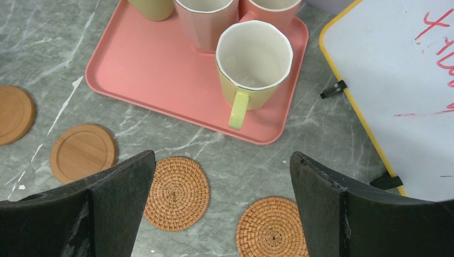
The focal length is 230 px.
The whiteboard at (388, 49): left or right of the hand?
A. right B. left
A. right
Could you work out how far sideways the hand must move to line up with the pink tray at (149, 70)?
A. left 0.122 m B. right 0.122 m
A. left 0.122 m
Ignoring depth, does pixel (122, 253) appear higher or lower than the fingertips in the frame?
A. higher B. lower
B. lower
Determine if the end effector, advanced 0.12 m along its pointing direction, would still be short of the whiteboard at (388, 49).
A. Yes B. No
A. Yes
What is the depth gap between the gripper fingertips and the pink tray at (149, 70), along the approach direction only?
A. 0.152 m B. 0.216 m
B. 0.216 m
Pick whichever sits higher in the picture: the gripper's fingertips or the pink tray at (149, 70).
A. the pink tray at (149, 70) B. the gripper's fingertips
A. the pink tray at (149, 70)
